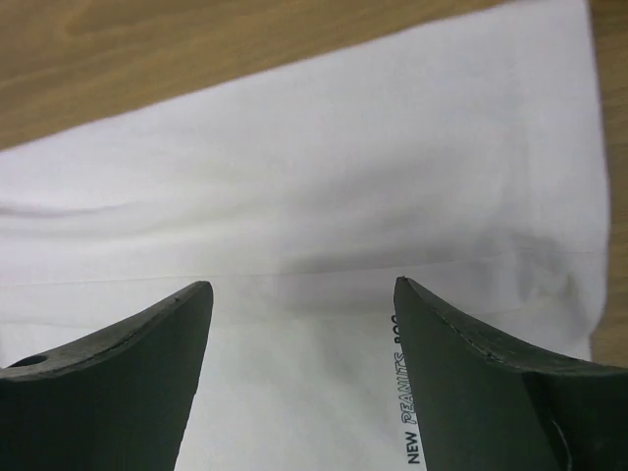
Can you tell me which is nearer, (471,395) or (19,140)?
(471,395)

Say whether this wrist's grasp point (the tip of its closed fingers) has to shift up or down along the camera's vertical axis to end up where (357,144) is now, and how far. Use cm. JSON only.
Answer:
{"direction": "up", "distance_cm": 6.1}

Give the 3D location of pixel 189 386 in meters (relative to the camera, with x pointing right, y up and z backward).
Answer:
(-0.040, -0.047, -0.122)

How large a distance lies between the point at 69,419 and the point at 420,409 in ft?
0.303

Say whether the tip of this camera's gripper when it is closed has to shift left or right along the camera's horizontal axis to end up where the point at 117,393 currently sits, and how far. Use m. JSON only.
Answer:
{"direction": "left", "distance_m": 0.036}

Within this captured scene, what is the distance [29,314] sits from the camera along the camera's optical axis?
0.249 meters

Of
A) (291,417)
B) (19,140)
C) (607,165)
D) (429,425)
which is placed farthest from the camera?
(19,140)

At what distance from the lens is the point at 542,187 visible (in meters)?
0.155

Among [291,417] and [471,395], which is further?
[291,417]

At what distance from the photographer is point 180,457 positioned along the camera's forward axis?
231mm

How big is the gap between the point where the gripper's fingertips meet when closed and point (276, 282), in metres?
0.051

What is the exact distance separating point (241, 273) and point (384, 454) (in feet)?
0.382

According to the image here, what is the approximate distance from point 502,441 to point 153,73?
0.223 metres

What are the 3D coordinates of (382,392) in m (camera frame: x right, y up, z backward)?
(0.032, -0.075, -0.189)

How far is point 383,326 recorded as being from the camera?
7.28 inches

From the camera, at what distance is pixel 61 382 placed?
62mm

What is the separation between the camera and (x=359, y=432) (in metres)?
0.195

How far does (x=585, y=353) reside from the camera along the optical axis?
162 millimetres

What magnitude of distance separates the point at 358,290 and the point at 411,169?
0.202 feet

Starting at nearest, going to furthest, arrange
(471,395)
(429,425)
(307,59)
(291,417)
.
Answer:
(471,395), (429,425), (307,59), (291,417)

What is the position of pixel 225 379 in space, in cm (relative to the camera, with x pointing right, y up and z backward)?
(-5.0, -7.8, -21.5)

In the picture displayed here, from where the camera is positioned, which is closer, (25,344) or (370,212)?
(370,212)

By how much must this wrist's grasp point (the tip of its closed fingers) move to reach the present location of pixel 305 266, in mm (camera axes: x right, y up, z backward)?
(0, 5, -43)

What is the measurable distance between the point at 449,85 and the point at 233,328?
0.158 meters

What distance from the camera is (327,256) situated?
18.8 centimetres

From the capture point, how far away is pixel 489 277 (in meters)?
0.167
